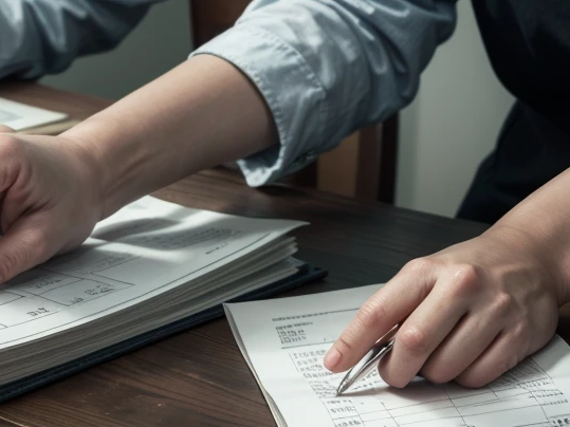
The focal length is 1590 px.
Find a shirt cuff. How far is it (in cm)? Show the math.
Pixel: (279, 96)
Edges: (251, 28), (299, 168)
Size in pixels = √((299 - 251)² + (168 - 28)²) = 148 px
Real size ≈ 9.5 cm
Depth = focal length · real size / size in pixels = 1590 · 9.5 / 148 = 102.1 cm
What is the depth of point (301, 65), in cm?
101.3
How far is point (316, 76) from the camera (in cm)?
101.9
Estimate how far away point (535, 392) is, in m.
0.752
